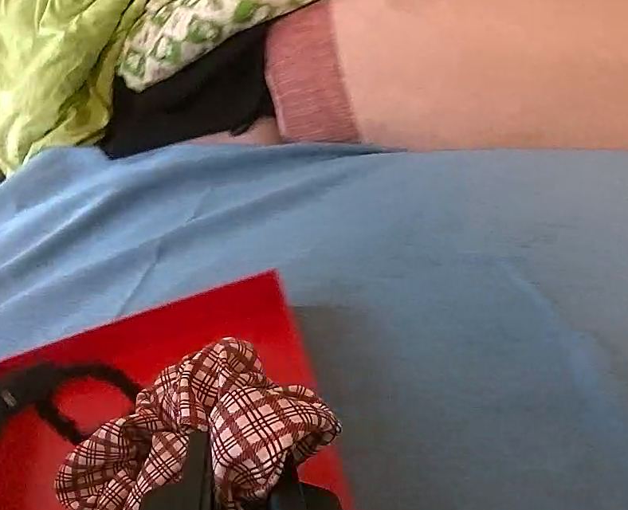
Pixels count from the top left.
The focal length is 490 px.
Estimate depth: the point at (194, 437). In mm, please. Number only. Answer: 107
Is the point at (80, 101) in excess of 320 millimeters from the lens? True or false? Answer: true
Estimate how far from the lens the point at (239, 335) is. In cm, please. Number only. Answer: 32.9
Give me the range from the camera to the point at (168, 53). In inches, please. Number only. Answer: 21.4
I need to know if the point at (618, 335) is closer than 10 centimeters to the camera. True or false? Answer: false
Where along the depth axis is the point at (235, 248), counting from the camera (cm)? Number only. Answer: 42.0
